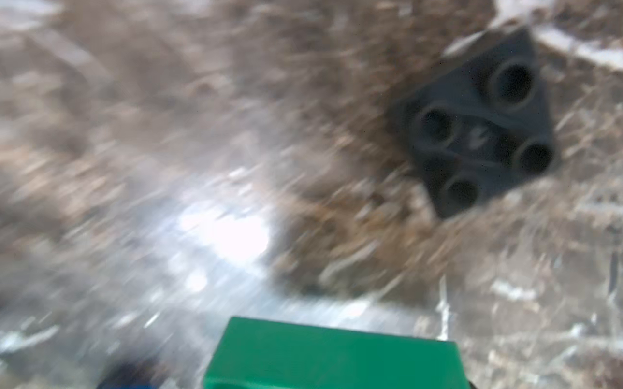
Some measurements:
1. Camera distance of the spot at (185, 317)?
roughly 13.1 centimeters
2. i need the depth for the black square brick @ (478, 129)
roughly 7.1 centimeters
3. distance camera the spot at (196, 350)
roughly 13.7 centimeters
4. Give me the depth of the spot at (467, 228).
roughly 10.1 centimeters
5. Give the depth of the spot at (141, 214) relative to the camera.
roughly 11.6 centimeters
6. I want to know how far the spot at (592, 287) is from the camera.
roughly 10.2 centimeters
